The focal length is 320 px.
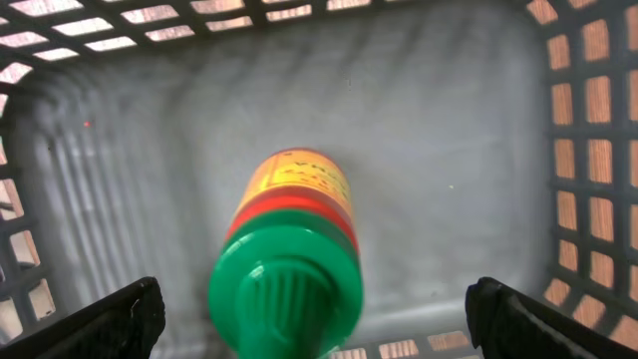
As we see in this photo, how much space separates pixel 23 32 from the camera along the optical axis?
176 mm

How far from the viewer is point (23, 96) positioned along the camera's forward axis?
22.4cm

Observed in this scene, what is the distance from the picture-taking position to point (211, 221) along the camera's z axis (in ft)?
0.777

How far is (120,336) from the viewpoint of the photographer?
77mm

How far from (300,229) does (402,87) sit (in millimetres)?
167

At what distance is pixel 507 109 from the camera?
0.231 m

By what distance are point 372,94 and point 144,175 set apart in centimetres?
17.3

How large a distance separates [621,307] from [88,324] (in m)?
0.259

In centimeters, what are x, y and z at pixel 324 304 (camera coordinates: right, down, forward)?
(0.1, 3.5, 9.1)

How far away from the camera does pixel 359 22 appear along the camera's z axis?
8.75 inches

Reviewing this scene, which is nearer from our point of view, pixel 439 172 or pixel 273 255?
pixel 273 255

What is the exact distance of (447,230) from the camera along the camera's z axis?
0.240 meters

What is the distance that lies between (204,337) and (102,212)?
12.1 cm

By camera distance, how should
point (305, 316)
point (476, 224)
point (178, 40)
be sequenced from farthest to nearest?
point (476, 224)
point (178, 40)
point (305, 316)

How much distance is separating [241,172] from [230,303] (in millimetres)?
147

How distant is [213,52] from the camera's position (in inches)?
8.74

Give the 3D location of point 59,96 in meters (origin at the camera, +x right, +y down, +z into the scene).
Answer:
(-0.183, -0.059, 0.224)

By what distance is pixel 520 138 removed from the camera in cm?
23.3

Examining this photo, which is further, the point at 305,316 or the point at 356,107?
the point at 356,107

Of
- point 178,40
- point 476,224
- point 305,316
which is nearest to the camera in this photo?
point 305,316

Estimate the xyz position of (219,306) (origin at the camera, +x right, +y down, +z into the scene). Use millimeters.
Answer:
(-30, 38, 97)

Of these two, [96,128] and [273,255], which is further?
[96,128]

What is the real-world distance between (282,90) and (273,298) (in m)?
0.171
